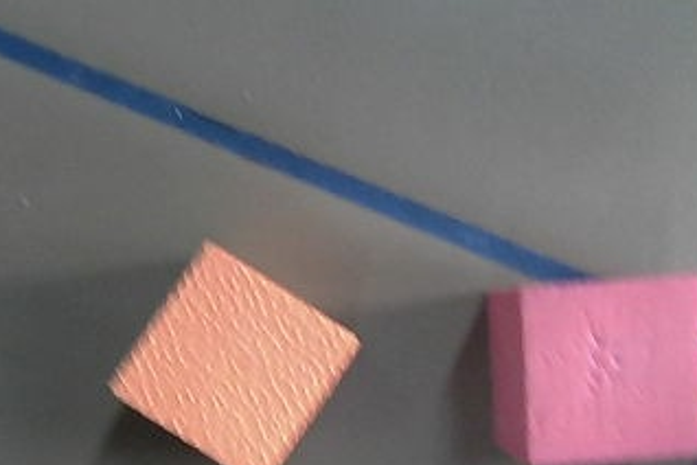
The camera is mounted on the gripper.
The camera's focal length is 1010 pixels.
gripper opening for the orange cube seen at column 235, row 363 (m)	0.06
